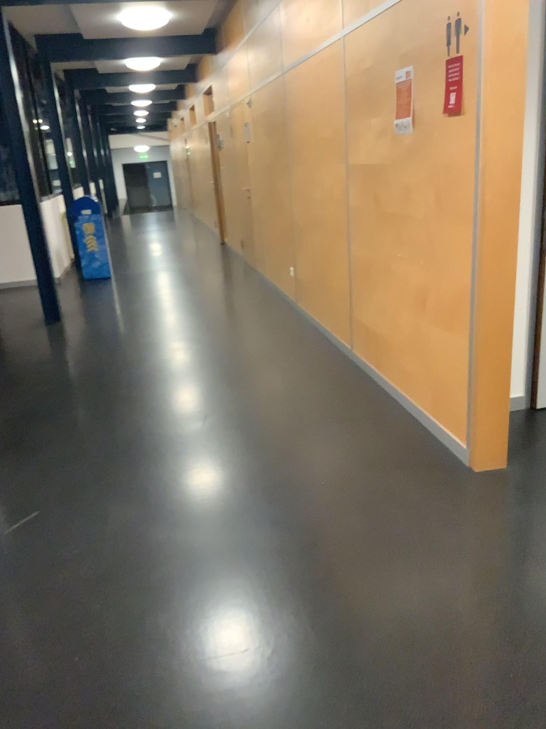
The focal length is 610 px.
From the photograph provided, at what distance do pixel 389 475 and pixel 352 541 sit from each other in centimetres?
53

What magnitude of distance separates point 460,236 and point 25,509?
2226 mm

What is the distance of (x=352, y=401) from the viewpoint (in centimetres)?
364

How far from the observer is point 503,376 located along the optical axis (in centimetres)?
258

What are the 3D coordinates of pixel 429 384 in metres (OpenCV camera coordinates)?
(0.79, 0.14, 3.06)

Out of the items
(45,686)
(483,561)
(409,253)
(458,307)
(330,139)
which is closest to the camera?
(45,686)

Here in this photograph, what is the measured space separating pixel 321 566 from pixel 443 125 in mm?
1848

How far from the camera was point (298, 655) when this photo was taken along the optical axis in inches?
71.0

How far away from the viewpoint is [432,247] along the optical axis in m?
2.82

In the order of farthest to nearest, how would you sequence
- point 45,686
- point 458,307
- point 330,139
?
point 330,139
point 458,307
point 45,686

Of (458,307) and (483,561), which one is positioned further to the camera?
(458,307)

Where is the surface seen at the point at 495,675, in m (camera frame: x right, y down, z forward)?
(0.62, 0.88, 1.68)

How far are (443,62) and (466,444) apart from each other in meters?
1.64

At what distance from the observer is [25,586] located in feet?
7.19

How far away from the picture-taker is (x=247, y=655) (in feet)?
5.96

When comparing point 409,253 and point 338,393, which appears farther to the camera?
point 338,393

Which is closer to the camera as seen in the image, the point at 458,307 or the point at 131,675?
the point at 131,675

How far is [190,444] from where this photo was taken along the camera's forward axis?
3.23 meters

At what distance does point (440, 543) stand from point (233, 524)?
0.82m

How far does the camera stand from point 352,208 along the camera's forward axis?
12.5ft

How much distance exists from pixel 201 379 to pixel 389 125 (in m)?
2.03

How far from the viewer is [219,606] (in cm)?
202

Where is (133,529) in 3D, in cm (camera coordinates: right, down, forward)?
(-57, 71, 249)
